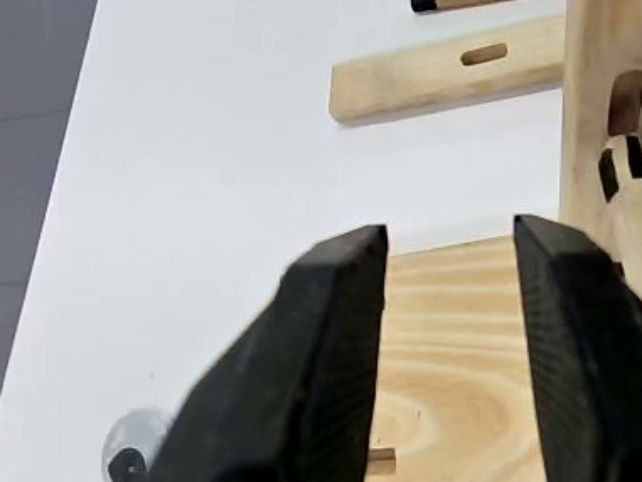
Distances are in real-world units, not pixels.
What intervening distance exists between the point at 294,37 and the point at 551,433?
1.154 ft

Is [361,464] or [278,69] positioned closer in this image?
[361,464]

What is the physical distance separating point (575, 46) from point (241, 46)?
0.985ft

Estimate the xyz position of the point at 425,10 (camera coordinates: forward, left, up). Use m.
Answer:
(0.325, -0.069, 0.153)

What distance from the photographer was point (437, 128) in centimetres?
30.8

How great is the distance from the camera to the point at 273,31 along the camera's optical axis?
37.7 centimetres

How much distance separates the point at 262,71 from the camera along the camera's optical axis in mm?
373

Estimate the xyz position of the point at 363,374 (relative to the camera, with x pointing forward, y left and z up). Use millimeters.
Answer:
(77, -6, -20)

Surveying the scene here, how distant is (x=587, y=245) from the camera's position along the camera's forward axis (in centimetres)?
7.3

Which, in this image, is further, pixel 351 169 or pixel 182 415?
pixel 351 169

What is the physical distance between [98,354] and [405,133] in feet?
0.816

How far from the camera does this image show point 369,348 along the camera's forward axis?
0.266 feet

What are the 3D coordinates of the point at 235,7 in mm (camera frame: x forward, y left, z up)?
(396, 64, 178)

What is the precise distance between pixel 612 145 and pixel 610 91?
0.77 inches

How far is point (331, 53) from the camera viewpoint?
0.353 meters

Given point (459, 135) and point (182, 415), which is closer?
point (182, 415)

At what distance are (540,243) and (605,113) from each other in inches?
3.73

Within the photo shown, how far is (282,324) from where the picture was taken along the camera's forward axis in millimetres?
67

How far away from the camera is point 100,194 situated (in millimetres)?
401

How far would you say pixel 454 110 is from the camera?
0.306m

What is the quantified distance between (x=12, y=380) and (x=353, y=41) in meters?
0.325
